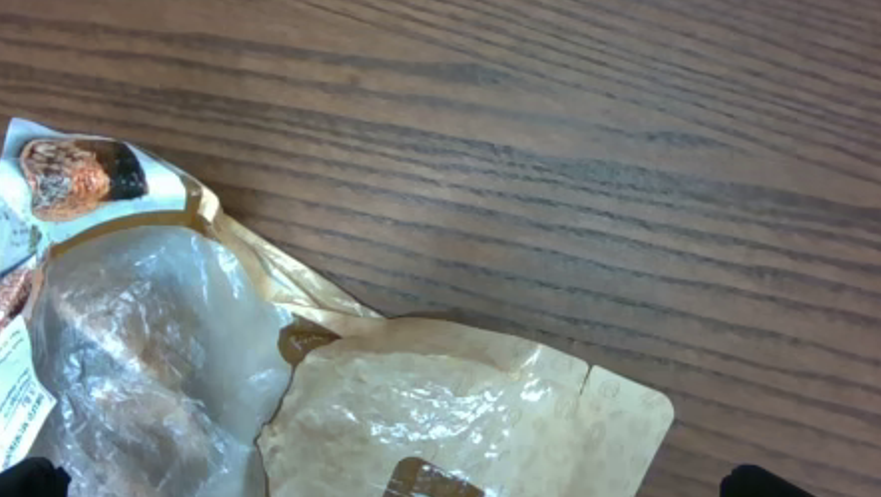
(1) whats the distance to the snack bag at <337, 462> from the gripper fingers
Answer in a sentence.
Solution: Right now, the snack bag at <337, 462> is 9.8 cm from the gripper tips.
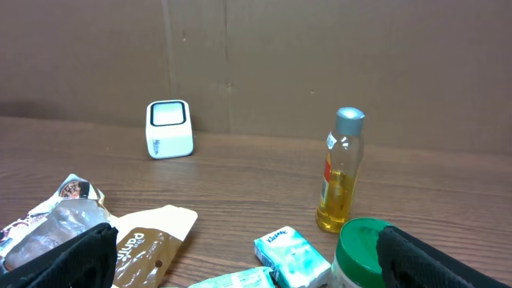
(2) whats the distance to the teal packet at <285, 252> from the gripper fingers
Answer in a sentence.
Solution: Right now, the teal packet at <285, 252> is 20.9 cm from the gripper tips.
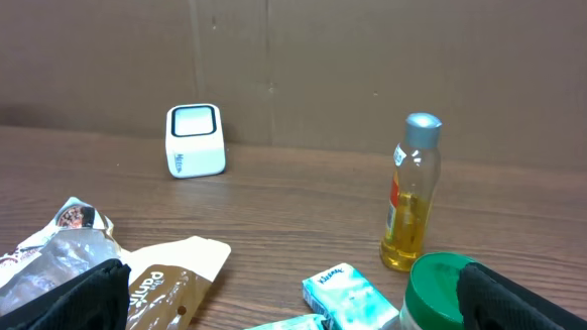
(3) whats the distance to the teal packet at <341, 296> from the gripper fingers
Answer in a sentence.
Solution: Right now, the teal packet at <341, 296> is 20.9 cm from the gripper tips.
